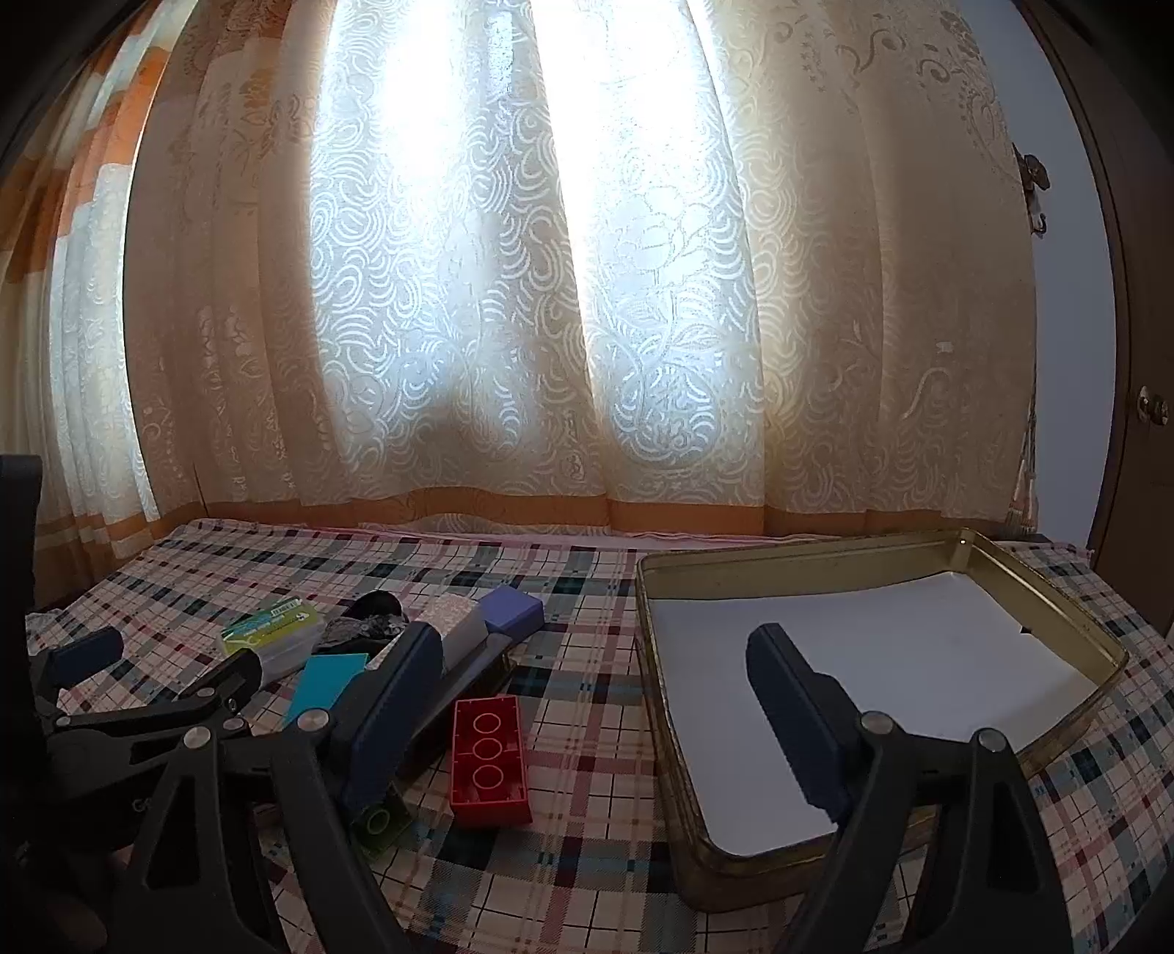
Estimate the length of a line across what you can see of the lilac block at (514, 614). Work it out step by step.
Actual size: about 4.4 cm
Endpoints: (480, 599), (540, 627)
Size in pixels = sqrt((540 - 480)^2 + (627 - 599)^2) = 66 px
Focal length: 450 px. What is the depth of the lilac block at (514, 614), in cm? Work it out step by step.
Distance from the camera = focal length * actual size / size in pixels = 450 * 4.4 / 66 = 30.0 cm
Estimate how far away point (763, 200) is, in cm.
31.1
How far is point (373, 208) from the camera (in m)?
0.325
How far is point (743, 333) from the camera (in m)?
0.324
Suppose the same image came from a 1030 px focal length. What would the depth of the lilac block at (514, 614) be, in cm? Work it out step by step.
Distance from the camera = focal length * actual size / size in pixels = 1030 * 4.4 / 66 = 68.7 cm
